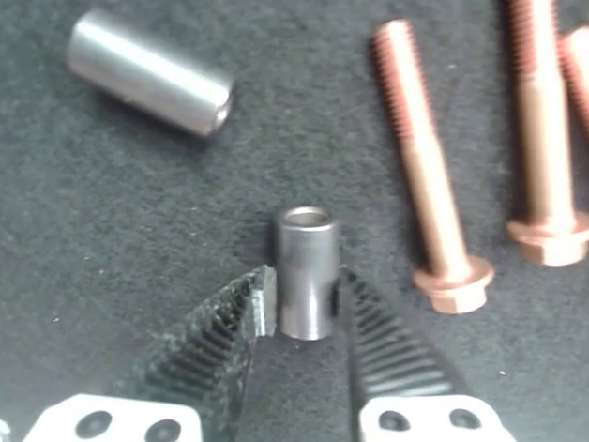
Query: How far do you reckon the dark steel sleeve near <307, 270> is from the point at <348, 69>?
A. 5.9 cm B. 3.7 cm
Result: A. 5.9 cm
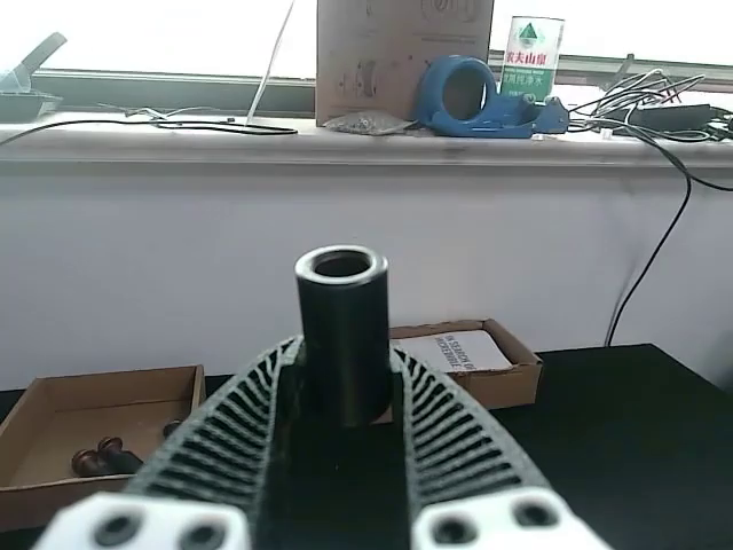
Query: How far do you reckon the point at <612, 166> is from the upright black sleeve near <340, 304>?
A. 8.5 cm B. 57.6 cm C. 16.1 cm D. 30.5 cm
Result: B. 57.6 cm
